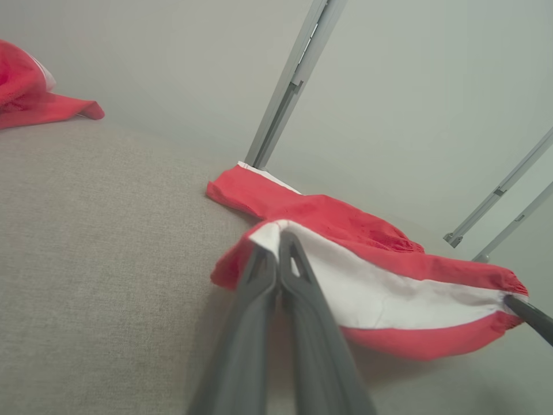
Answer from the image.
Prompt: Estimate, in the real 3D scene, the distance from the surface at (163,204) to the surface at (533,70). Roughly is fine.
Response: 114cm

Prompt: camera to the surface at (533,273) distance pls
Roughly is fine.
Response: 96cm

Prompt: Going by depth from the camera, is the surface at (42,135) the nearer one relative to the surface at (383,26)?
Response: yes

